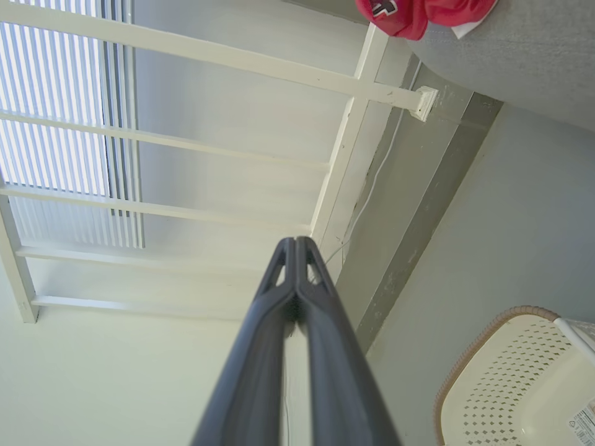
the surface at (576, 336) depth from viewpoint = 298 mm
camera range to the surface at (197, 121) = 925 mm
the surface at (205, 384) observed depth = 1000 mm
